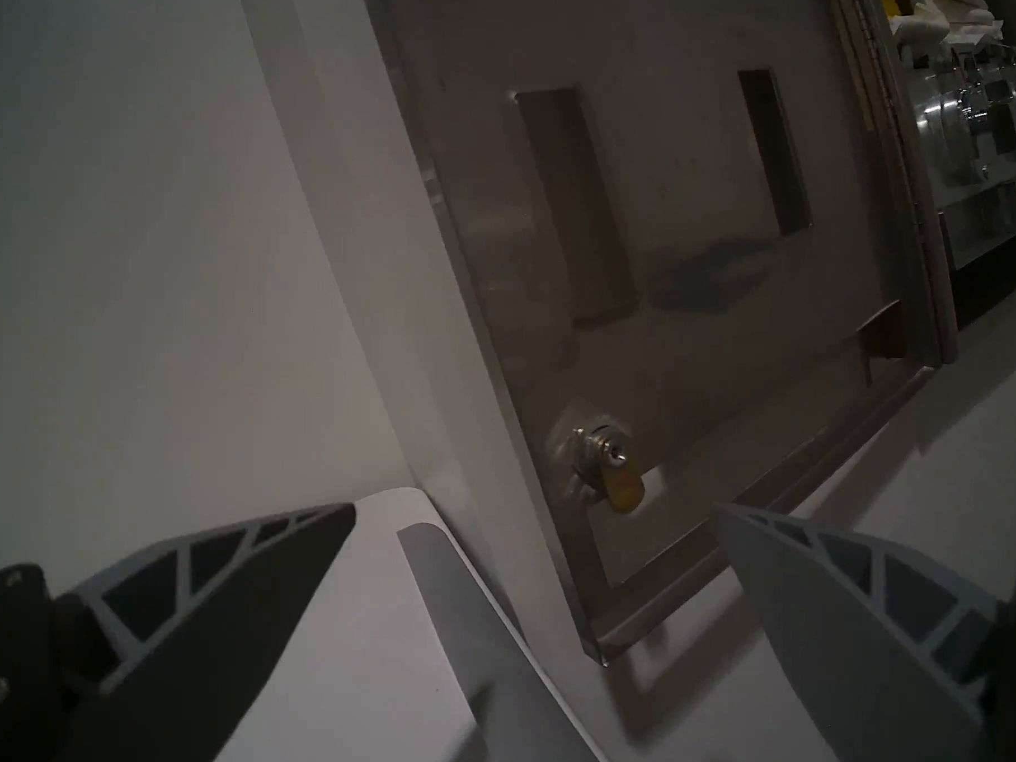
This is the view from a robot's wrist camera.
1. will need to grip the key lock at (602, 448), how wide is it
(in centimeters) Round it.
Looks like 2 centimeters.
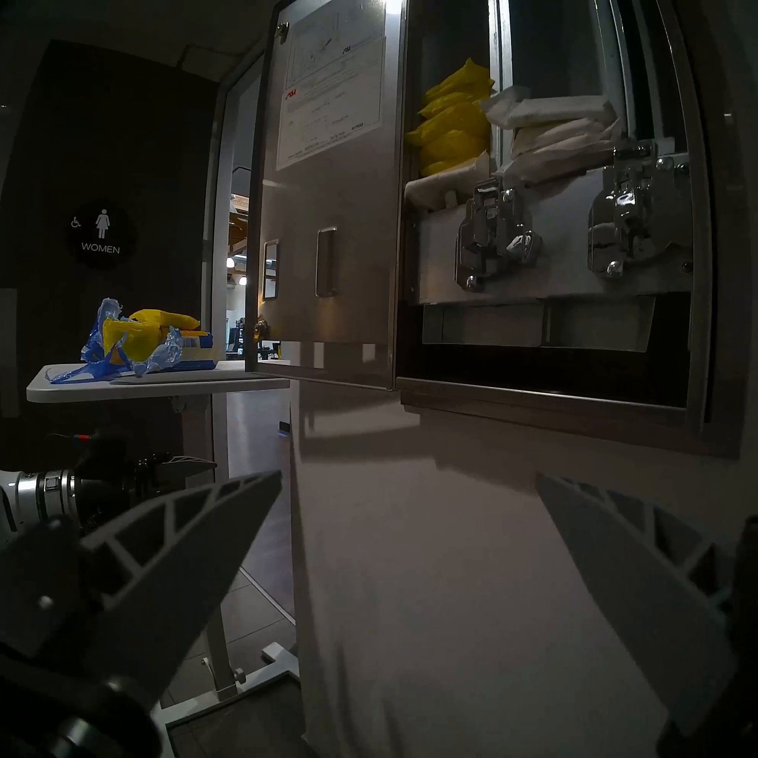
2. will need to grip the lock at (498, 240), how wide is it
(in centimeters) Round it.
Looks like 7 centimeters.
